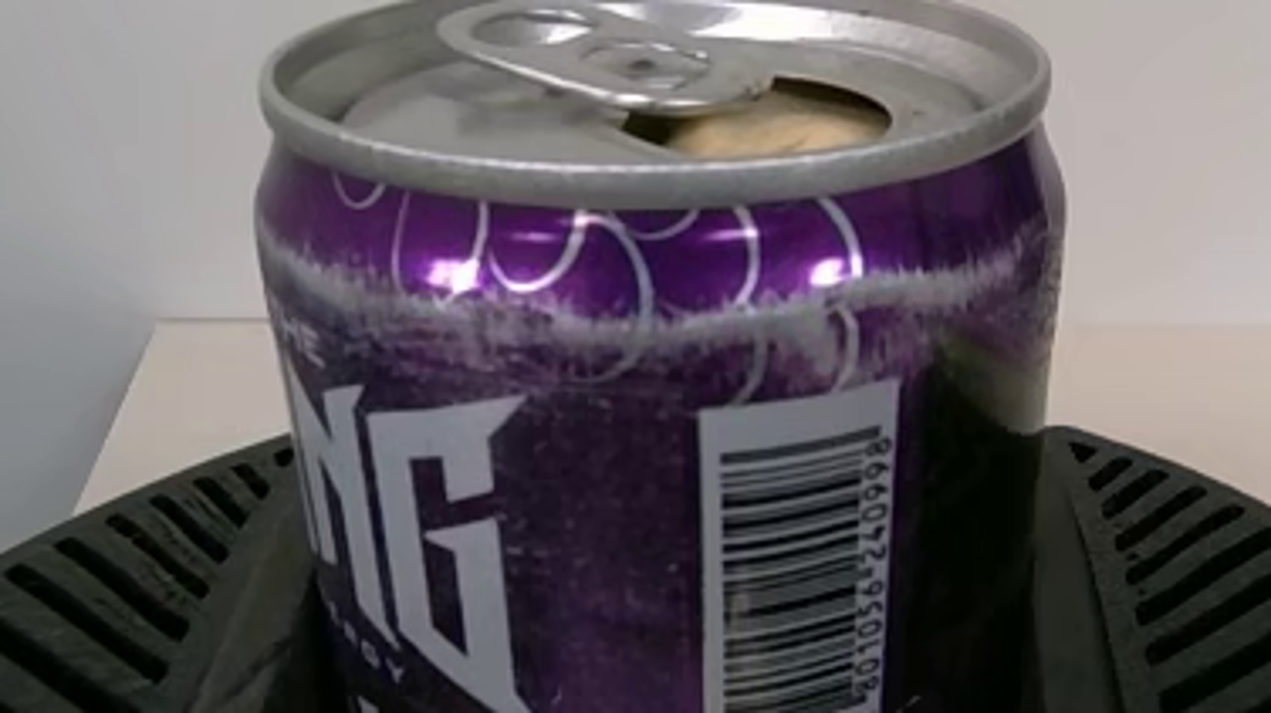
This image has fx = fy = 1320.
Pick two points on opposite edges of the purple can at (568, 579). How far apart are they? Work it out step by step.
True size ≈ 5.2 cm
Edges: (319, 579), (1025, 579)
Apparent size = 1025 − 319 = 706 px
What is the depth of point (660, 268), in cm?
7.4
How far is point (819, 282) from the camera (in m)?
0.077
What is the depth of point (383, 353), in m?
0.079
